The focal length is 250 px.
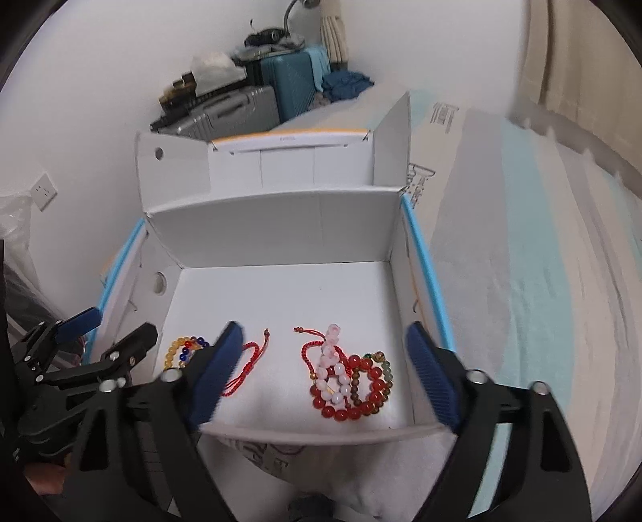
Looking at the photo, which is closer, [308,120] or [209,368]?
[209,368]

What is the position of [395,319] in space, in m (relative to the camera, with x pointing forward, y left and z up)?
(0.287, -0.081, -0.070)

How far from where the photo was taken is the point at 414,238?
0.217 metres

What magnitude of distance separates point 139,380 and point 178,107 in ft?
2.549

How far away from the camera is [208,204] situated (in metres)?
0.264

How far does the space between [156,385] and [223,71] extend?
920mm

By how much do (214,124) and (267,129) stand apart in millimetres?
246

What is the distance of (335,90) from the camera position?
907 mm

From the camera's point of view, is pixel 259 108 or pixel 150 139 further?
pixel 259 108

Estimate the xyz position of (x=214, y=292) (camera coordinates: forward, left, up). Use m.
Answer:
(0.325, 0.161, -0.044)

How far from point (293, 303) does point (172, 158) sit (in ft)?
1.006

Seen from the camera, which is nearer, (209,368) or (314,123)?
(209,368)

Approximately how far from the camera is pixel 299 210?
0.277 m

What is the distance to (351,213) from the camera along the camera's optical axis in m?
0.280

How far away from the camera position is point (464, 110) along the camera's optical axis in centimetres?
77.2

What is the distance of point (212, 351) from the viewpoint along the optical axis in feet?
0.284

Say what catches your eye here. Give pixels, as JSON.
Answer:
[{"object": "bed cover", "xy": [542, 281]}]

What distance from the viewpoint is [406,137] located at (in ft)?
0.797
